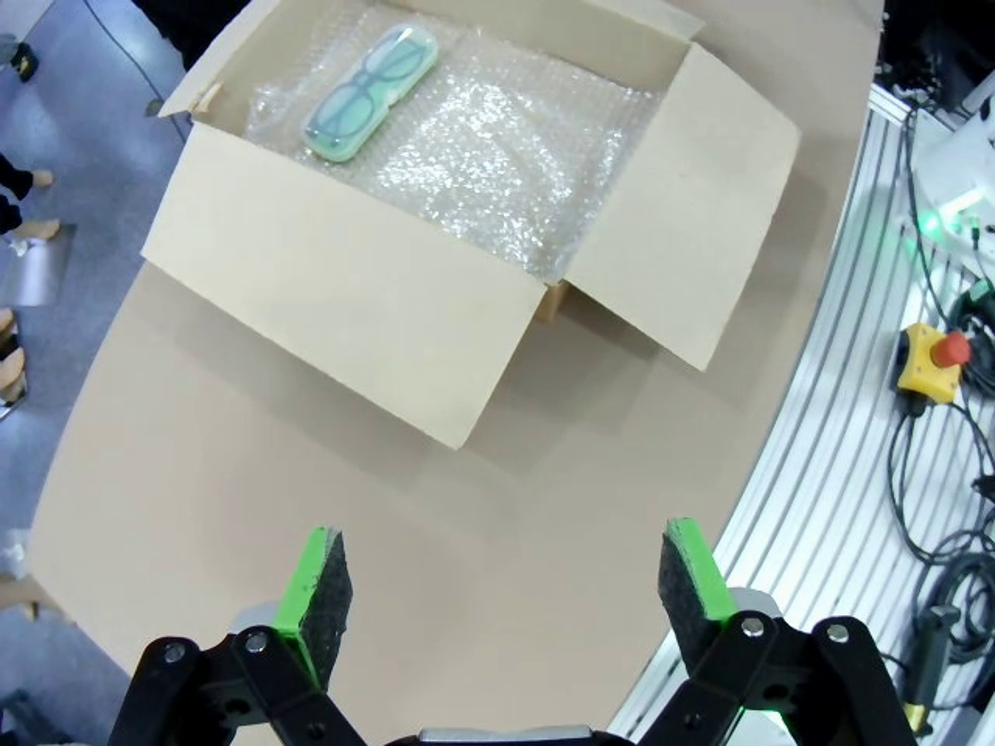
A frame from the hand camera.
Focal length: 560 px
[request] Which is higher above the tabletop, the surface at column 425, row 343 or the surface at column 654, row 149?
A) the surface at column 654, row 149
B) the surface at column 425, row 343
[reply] A
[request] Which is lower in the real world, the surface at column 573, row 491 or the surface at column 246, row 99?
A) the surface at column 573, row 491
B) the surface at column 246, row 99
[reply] A
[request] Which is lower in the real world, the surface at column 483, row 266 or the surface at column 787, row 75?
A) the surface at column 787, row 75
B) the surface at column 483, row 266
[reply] A
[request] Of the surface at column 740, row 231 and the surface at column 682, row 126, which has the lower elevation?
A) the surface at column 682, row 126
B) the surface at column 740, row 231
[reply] B
